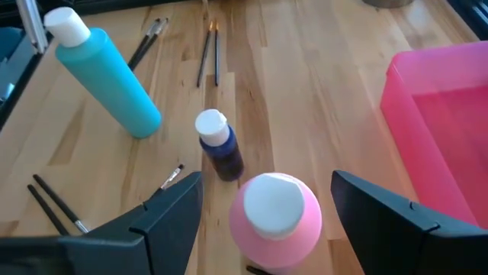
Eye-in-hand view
If you read the image row by row starting at the bottom edge, which of the pink bottle at (275, 218) or the tiny blue bottle at (219, 144) comes up first?

the pink bottle

If this image were a map with north pointing down, which of the tall teal bottle at (88, 56) or the tiny blue bottle at (219, 144) would lie further north?

the tiny blue bottle

Would denying that the tall teal bottle at (88, 56) is to the right of the tiny blue bottle at (219, 144) be a mistake?

no

If the robot collected items in top-down order as shown in the photo, which of the tall teal bottle at (88, 56) or the pink bottle at (275, 218) would be collected later?

the pink bottle

